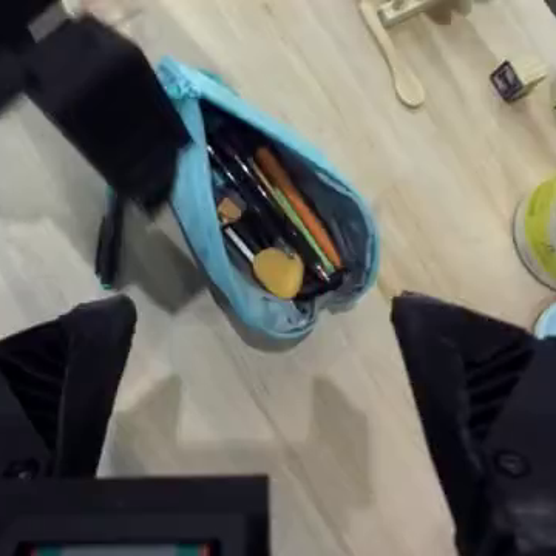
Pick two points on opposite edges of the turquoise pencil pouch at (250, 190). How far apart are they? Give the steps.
True size: about 22.2 cm
Endpoints: (159, 64), (337, 309)
Size in pixels = sqrt((337 - 159)^2 + (309 - 64)^2) = 303 px
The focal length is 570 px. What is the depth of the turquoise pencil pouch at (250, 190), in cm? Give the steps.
Distance = focal length * true size / size in pixels = 570 * 22.2 / 303 = 41.8 cm
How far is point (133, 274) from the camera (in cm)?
44.0
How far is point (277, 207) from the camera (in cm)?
43.2
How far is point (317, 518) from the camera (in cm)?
42.4
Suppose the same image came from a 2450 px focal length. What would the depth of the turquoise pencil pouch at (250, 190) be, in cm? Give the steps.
Distance = focal length * true size / size in pixels = 2450 * 22.2 / 303 = 179.5 cm
